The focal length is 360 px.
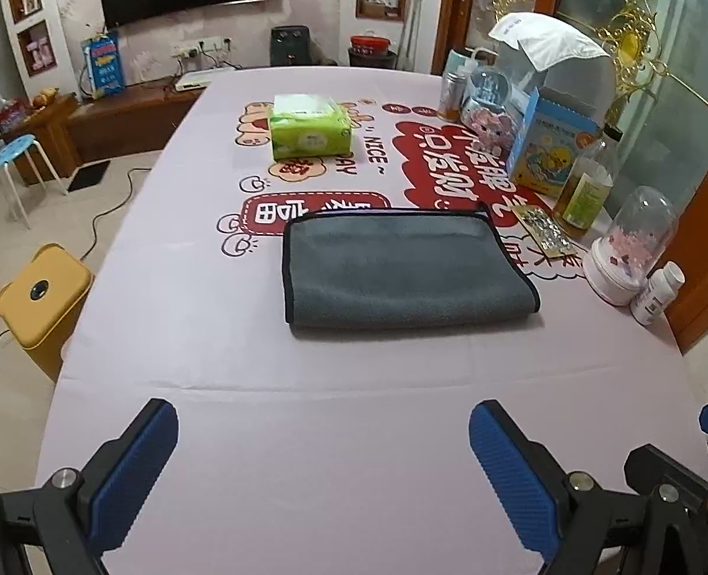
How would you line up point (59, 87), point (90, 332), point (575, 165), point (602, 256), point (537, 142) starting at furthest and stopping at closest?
point (59, 87)
point (537, 142)
point (575, 165)
point (602, 256)
point (90, 332)

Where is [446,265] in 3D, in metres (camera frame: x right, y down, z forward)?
(0.115, -0.028, 0.440)

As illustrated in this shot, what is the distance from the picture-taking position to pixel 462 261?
44.5 centimetres

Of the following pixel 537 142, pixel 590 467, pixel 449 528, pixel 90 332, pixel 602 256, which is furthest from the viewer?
pixel 537 142

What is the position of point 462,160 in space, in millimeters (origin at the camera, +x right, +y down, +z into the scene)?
(208, -239, 632)

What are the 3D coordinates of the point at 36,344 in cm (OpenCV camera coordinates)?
(-78.9, 13.4, 63.4)

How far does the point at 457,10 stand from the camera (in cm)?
125.4

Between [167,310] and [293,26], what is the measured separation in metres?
2.064

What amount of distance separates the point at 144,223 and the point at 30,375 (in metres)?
1.141

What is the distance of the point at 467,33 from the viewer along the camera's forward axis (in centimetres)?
130.6

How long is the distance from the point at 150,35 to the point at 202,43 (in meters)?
0.371

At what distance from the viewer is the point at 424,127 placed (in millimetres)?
704

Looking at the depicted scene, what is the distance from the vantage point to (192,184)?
52.7cm

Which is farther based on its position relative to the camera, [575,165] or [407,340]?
[575,165]

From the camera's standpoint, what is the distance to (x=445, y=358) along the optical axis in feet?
1.222

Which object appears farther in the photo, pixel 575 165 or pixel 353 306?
pixel 575 165

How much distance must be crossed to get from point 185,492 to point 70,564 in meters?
0.281

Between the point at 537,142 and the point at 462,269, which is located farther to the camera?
the point at 537,142

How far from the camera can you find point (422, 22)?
160.8 centimetres

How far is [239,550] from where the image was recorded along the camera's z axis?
23.6 centimetres

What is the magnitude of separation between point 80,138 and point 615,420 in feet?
9.005

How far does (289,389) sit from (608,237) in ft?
1.586

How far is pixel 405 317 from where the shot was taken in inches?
14.87
